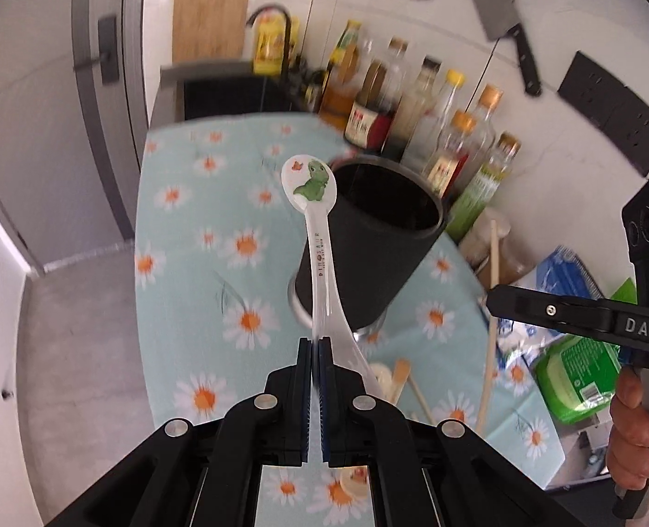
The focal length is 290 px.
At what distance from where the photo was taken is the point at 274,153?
50.8cm

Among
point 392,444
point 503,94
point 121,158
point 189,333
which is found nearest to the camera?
point 392,444

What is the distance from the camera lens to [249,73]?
0.836 metres

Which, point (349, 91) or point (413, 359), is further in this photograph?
point (349, 91)

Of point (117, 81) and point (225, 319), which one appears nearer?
point (225, 319)

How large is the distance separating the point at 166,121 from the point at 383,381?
68.7 cm

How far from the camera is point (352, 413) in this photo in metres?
0.074

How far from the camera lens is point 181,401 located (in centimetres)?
22.7

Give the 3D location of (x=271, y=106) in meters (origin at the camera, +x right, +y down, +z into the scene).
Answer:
(-0.183, -0.553, 0.886)

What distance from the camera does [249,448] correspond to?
0.058 m

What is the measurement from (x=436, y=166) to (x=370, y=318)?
256 millimetres

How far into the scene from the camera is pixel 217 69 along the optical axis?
790mm

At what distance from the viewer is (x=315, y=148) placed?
55.0 centimetres

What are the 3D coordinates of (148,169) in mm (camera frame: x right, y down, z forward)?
(-311, -171, 420)

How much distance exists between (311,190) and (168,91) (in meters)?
0.864

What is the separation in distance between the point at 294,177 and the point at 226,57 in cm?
100.9

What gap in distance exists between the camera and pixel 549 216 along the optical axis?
1.076 feet

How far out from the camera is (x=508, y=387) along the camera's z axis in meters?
0.306

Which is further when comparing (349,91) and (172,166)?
(349,91)

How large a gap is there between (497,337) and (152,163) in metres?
0.633

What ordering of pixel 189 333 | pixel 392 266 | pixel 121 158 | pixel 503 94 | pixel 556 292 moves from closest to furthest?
1. pixel 392 266
2. pixel 189 333
3. pixel 556 292
4. pixel 503 94
5. pixel 121 158

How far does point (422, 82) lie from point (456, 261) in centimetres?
32.5

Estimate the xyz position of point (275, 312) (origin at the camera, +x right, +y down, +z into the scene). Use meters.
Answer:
(-0.054, 0.054, 0.312)
